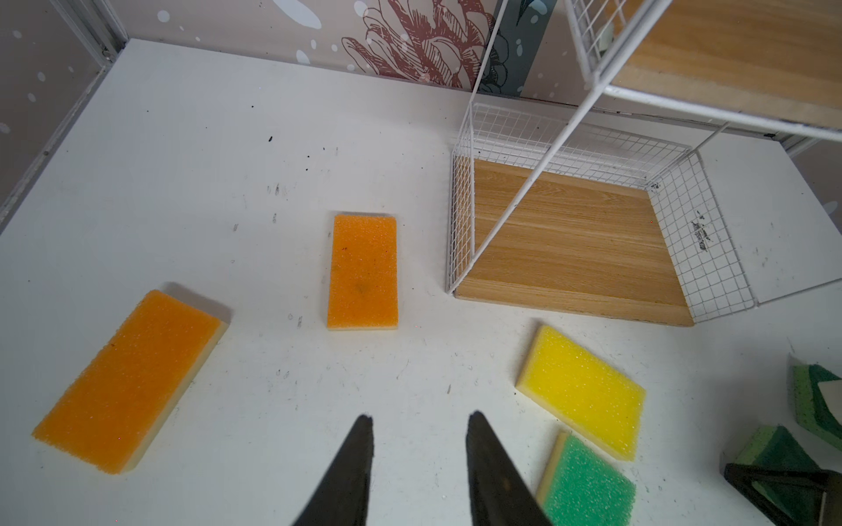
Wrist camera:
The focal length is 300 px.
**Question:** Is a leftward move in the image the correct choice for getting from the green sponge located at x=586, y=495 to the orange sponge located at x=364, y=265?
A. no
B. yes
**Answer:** B

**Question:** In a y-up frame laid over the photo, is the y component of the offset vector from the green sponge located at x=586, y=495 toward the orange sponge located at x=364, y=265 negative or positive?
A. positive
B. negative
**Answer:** A

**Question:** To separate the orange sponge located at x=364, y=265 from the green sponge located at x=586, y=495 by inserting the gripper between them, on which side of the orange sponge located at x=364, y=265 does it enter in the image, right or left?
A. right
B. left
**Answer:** A

